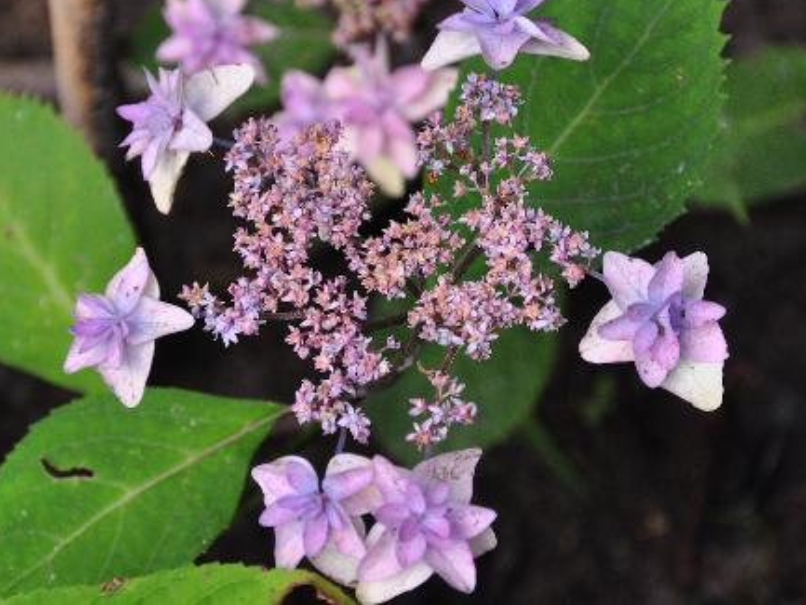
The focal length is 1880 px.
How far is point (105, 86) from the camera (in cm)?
62.6
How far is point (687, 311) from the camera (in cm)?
43.1
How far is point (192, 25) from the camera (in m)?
0.622
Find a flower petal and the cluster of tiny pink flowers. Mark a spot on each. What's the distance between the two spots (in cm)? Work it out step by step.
Flower petal: at (216, 88), depth ~ 45.8 cm
Cluster of tiny pink flowers: at (391, 259), depth ~ 43.8 cm
Gap in the image plane ~ 6.0 cm
Depth gap = 45.8 - 43.8 = 2.0 cm
Total distance = sqrt(gap in the image plane**2 + depth gap**2) = sqrt(6.0**2 + 2.0**2) = 6.3 cm
